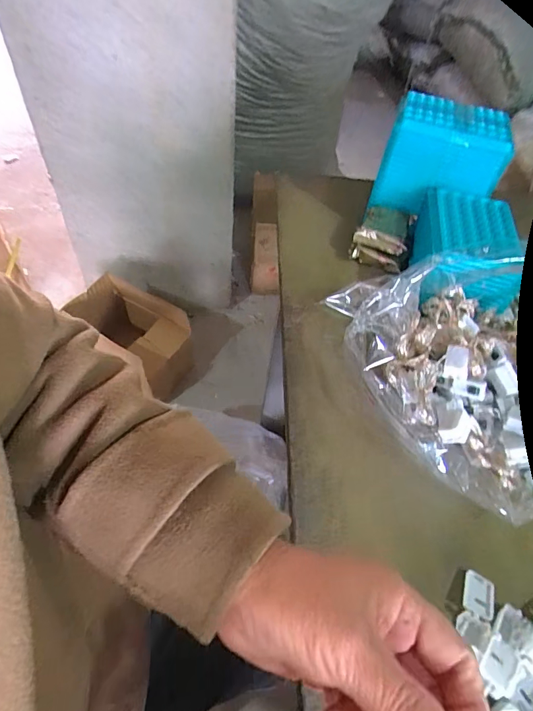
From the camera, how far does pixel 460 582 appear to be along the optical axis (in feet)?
0.984

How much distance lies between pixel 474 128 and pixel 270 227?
79.4cm

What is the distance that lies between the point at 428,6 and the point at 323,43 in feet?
4.599

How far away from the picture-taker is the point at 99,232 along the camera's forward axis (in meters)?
1.095

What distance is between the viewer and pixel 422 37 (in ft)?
7.046

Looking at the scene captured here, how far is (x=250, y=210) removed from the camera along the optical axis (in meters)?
1.515

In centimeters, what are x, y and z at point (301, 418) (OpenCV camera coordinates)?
(3.1, 5.5, 36.8)

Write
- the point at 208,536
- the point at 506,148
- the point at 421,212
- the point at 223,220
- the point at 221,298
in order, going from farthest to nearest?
the point at 221,298 > the point at 223,220 > the point at 421,212 > the point at 506,148 > the point at 208,536

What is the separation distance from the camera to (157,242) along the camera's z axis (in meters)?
1.121

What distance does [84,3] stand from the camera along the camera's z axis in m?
0.710

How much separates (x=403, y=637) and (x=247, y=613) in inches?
3.00

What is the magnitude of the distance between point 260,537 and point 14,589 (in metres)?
0.105

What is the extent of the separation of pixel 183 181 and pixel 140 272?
324 millimetres

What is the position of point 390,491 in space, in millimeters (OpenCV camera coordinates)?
(98, 108, 332)

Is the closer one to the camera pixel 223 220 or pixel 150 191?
pixel 150 191

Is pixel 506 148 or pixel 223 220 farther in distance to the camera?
pixel 223 220

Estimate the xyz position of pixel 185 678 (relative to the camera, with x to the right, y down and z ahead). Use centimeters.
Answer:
(-8.0, 31.8, 41.3)

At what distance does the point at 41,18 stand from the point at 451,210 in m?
0.771

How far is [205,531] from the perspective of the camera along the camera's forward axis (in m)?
0.209

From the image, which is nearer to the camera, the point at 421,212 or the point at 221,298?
the point at 421,212

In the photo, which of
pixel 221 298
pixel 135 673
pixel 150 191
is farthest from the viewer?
pixel 221 298

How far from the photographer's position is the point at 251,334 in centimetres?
130.1

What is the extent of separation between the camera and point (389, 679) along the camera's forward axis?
17.1 centimetres
